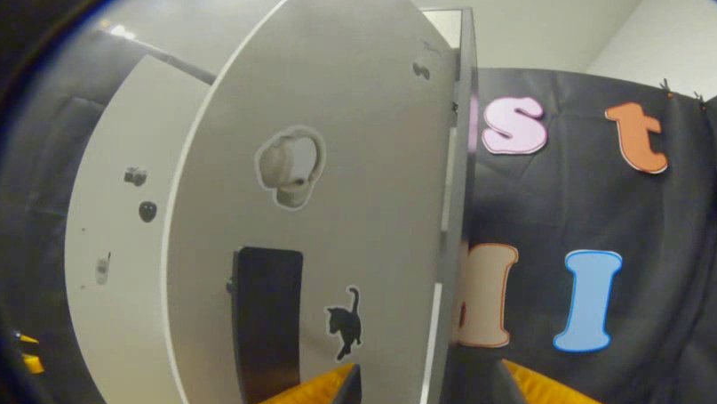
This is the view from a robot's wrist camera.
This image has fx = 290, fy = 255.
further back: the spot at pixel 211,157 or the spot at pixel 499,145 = the spot at pixel 499,145
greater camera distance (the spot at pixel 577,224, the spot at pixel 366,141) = the spot at pixel 577,224
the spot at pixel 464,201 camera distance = 28.9 cm
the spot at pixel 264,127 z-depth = 15.6 cm
